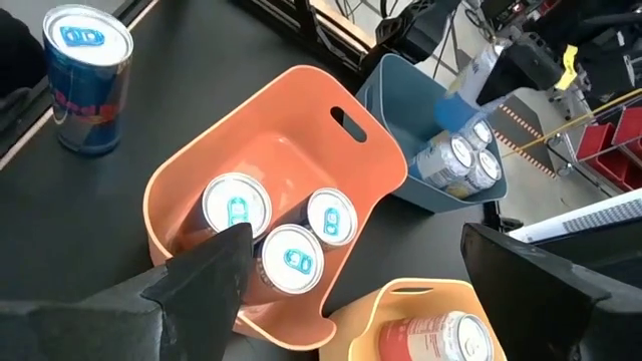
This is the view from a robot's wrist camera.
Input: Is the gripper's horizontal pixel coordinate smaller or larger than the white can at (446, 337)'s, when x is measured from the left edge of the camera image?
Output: Smaller.
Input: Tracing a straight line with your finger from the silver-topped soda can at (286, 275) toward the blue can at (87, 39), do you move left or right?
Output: Left.
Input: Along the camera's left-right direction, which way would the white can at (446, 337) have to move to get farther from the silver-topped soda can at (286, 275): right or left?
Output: Right.
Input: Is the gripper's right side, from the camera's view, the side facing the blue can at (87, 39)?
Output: No.
